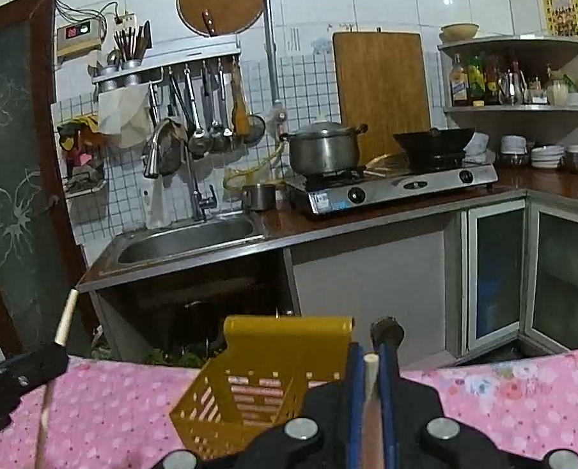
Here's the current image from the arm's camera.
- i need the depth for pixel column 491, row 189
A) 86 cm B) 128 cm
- B)
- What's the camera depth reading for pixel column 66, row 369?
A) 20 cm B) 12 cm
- A)
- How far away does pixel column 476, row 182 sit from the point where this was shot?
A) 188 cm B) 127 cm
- B)
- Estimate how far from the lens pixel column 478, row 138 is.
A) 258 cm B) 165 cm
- B)
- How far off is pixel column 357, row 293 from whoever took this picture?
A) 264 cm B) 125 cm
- B)
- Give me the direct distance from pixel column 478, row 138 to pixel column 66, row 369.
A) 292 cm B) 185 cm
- B)
